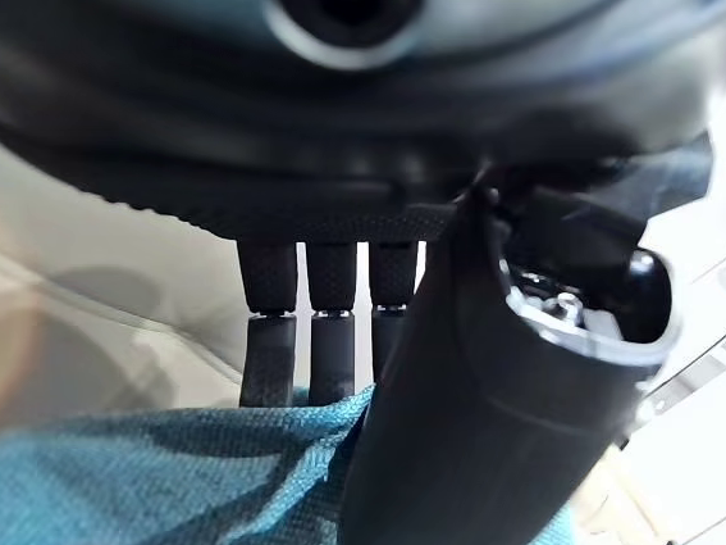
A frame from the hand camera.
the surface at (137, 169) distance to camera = 6.4 cm.
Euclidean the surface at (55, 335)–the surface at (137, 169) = 18.0 cm.
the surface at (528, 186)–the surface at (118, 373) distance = 23.9 cm.
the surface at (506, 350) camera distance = 5.9 cm.
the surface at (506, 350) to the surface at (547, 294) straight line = 1.3 cm.
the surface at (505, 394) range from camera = 6.1 cm.
